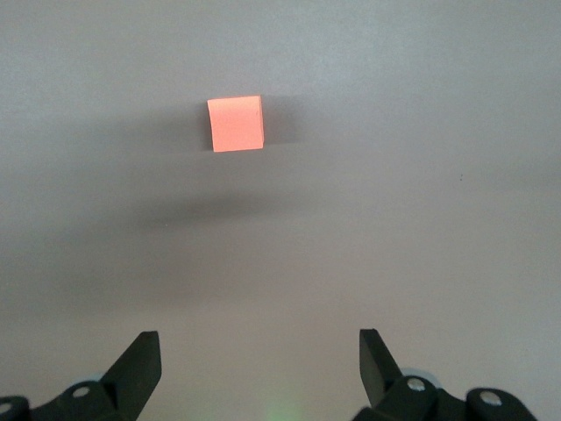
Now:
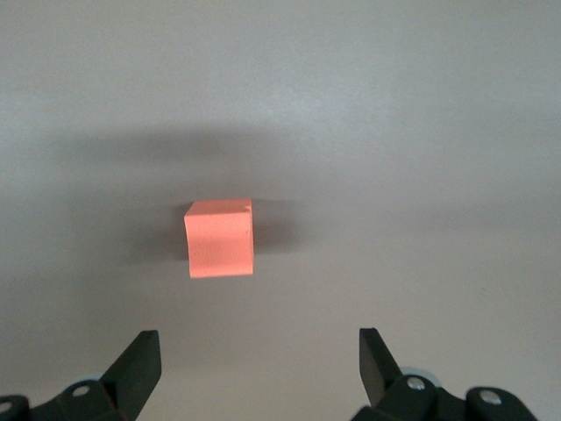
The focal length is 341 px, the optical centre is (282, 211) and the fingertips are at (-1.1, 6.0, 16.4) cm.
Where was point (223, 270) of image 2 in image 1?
[239, 145]
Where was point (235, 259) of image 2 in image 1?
[248, 135]
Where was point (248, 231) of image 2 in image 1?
[258, 113]
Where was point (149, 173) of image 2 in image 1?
[176, 74]
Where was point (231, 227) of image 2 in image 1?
[245, 108]
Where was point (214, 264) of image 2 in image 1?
[232, 139]
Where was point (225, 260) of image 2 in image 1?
[241, 135]
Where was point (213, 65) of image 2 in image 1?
out of view
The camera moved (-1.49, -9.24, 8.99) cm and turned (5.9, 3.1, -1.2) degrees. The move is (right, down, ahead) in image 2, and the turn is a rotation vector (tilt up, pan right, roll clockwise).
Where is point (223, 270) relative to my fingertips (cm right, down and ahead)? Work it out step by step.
Same point in image 1: (239, 145)
Lens distortion: small
Without the rotation = (239, 145) rotated by (-5.9, -3.1, 1.2) degrees = (222, 179)
Disparity in y = 179 - 270 = -91 px
Pixels from centre = 179 - 211 = -32 px
Depth = (focal length * move down - pixels from centre * move ahead) / disparity = (341 * (-9.24) - (-32) * 8.99) / (-91) = (-3150.84 - (-287.68)) / (-91) = -2863.16 / (-91) = 31.5 cm
Right of the camera = (x - centre x) * depth / focal length = (223 - 282) * 31.5 / 341 = -5.5 cm
Down from the camera = (y - centre y) * depth / focal length = (270 - 211) * 31.5 / 341 = 5.5 cm
Offset = (right, down, depth) - fingertips = (-5.5, 5.5, 31.5) - (-1.1, 6.0, 16.4) = (-4.4, -0.5, 15.1) cm
Is that point where the fingertips would close? no
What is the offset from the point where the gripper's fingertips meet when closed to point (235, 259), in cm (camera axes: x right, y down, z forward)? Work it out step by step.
Same point in image 1: (248, 135)
Lens distortion: small
Without the rotation = (248, 135) rotated by (-5.9, -3.1, 1.2) degrees = (231, 170)
Disparity in y = 170 - 259 = -89 px
Pixels from centre = 170 - 211 = -41 px
Depth = (focal length * move down - pixels from centre * move ahead) / disparity = (341 * (-9.24) - (-41) * 8.99) / (-89) = (-3150.84 - (-368.59)) / (-89) = -2782.25 / (-89) = 31.3 cm
Right of the camera = (x - centre x) * depth / focal length = (235 - 282) * 31.3 / 341 = -4.3 cm
Down from the camera = (y - centre y) * depth / focal length = (259 - 211) * 31.3 / 341 = 4.4 cm
Offset = (right, down, depth) - fingertips = (-4.3, 4.4, 31.3) - (-1.1, 6.0, 16.4) = (-3.2, -1.6, 14.9) cm
Is that point where the fingertips would close? no
